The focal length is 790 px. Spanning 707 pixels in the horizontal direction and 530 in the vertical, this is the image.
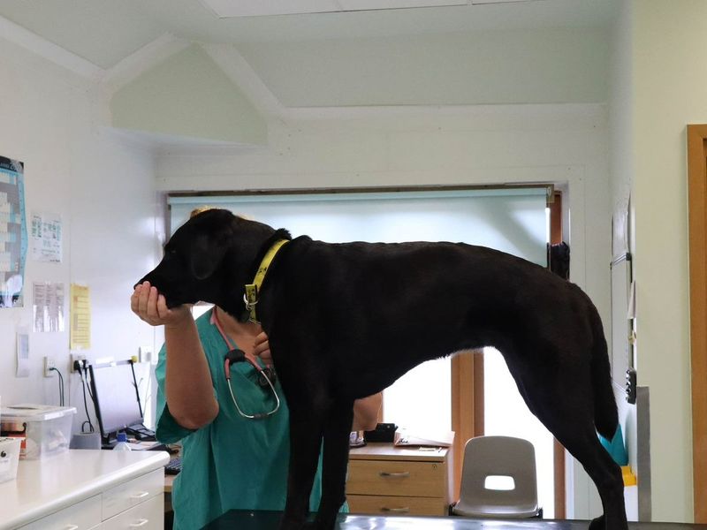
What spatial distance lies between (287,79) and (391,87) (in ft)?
1.51

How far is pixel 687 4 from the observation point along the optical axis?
2434mm

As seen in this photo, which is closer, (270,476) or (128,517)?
(270,476)

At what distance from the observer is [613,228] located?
3213 mm

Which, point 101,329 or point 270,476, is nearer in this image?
point 270,476

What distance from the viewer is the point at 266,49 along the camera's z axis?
344 cm

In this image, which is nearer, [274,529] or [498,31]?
[274,529]

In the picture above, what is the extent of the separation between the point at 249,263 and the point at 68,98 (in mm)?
2492

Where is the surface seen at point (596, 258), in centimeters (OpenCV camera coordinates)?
(106, -3, 343)

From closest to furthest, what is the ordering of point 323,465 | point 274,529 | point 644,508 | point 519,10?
1. point 323,465
2. point 274,529
3. point 644,508
4. point 519,10

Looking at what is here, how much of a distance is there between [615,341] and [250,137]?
185 cm

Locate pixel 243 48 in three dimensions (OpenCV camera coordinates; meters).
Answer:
(-0.48, -0.96, 3.46)

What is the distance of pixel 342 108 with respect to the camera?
355cm

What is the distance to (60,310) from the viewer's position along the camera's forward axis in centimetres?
303

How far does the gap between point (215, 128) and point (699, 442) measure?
235 cm

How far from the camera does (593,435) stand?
83 centimetres

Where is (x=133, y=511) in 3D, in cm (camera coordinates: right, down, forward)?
(-69, 77, 247)

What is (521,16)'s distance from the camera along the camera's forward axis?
3094mm

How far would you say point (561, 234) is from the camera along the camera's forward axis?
3.70 metres

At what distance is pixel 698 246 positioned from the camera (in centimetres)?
236

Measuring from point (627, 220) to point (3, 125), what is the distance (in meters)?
2.16

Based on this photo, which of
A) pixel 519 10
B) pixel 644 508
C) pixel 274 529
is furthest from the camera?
pixel 519 10

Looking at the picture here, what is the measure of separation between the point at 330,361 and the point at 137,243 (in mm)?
3029
